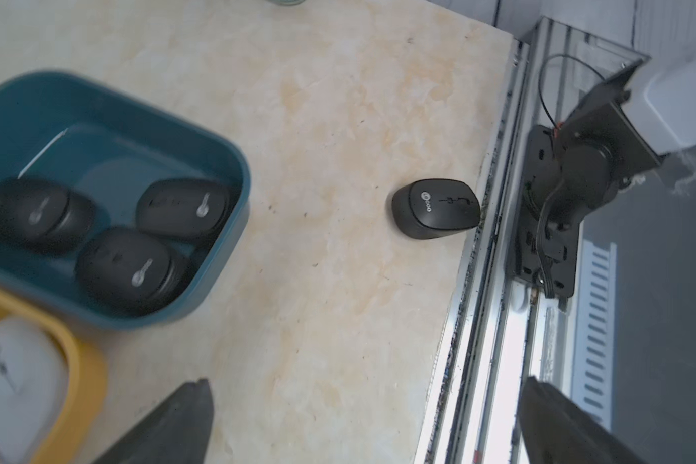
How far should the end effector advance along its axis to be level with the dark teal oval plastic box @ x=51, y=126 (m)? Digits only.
0.272
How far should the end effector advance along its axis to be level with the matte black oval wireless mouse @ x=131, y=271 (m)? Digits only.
0.155
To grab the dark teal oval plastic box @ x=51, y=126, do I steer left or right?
left
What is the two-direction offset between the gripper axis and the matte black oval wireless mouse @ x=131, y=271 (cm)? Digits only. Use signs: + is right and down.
[-18.0, 8.5]
